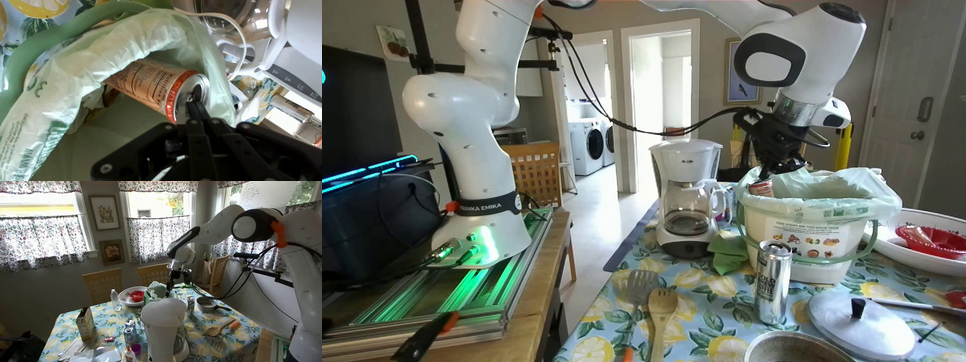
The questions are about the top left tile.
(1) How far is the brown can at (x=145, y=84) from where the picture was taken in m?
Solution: The brown can at (x=145, y=84) sits about 0.175 m away.
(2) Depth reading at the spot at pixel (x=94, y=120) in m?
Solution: It's roughly 0.346 m from the lens.
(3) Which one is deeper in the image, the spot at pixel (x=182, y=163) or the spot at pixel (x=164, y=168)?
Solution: My answer is the spot at pixel (x=164, y=168).
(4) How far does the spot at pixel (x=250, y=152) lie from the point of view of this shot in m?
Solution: The spot at pixel (x=250, y=152) sits about 0.090 m away.
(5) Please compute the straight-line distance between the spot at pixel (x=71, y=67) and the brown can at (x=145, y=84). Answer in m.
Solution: Around 0.066 m.
